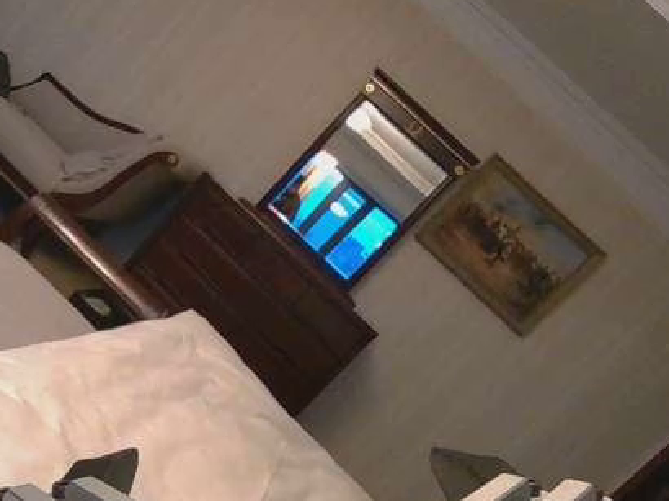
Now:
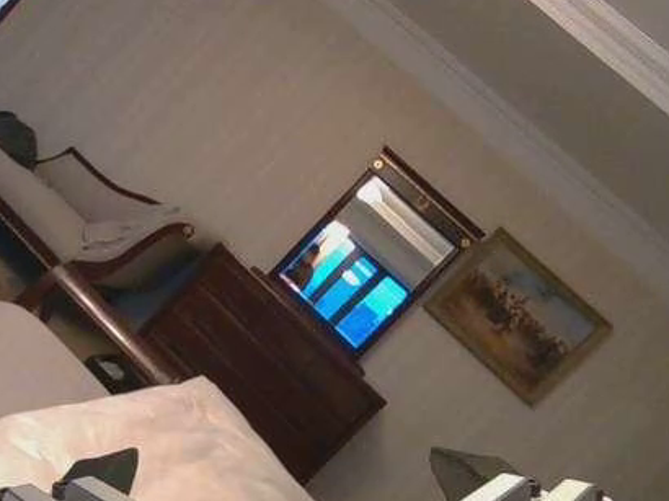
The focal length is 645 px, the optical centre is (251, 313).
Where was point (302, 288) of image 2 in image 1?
[291, 219]
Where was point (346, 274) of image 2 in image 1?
[334, 206]
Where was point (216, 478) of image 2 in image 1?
[208, 415]
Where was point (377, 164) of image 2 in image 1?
[369, 87]
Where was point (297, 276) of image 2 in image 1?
[285, 207]
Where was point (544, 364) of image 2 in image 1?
[535, 294]
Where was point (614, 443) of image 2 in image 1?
[602, 371]
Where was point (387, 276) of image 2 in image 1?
[376, 207]
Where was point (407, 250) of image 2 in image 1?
[396, 180]
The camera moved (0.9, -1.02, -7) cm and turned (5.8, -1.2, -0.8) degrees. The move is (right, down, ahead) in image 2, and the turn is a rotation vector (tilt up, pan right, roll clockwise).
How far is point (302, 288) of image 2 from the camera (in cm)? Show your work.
Same point in image 1: (291, 219)
Lens distortion: small
Without the rotation = (291, 219) rotated by (-5.8, 1.2, 0.8) degrees = (305, 285)
Disparity in x = 305 - 302 = 3 px, too small to triangulate
Depth by eye: about 362.9 cm
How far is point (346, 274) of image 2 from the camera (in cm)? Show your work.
Same point in image 1: (334, 206)
Lens distortion: small
Without the rotation = (334, 206) rotated by (-5.8, 1.2, 0.8) degrees = (348, 273)
Disparity in x = 348 - 346 = 2 px, too small to triangulate
Depth by eye: about 360.2 cm
